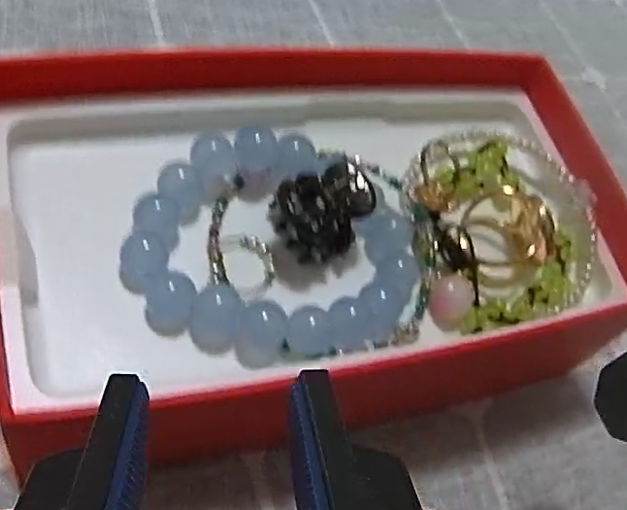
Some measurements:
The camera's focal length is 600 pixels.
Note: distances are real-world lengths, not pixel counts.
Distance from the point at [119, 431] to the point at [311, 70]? Roughly 0.129 m
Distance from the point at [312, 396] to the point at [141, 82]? Roughly 0.107 m
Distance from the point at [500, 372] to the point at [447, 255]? Roughly 0.037 m
